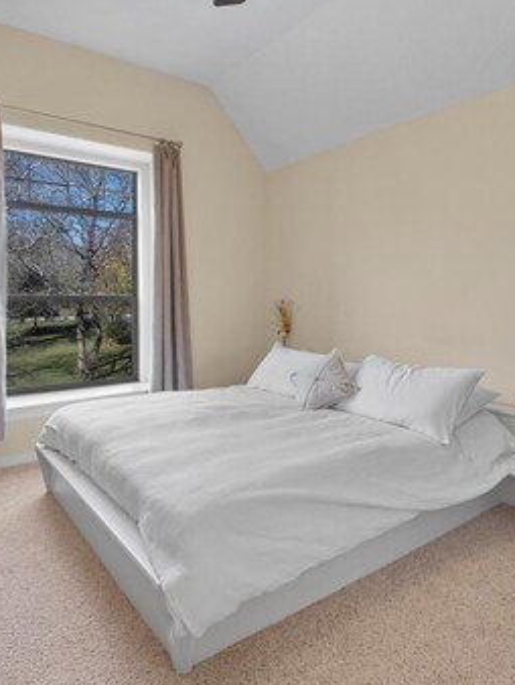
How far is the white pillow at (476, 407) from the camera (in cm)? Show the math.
Edges: (457, 427), (493, 390)
True size ≈ 28.0 cm
Apparent size = √((493 − 457)² + (427 − 390)²) = 52 px
Focal length ≈ 500 px
Depth = focal length × true size ÷ apparent size = 500 × 28.0 ÷ 52 = 269.2 cm
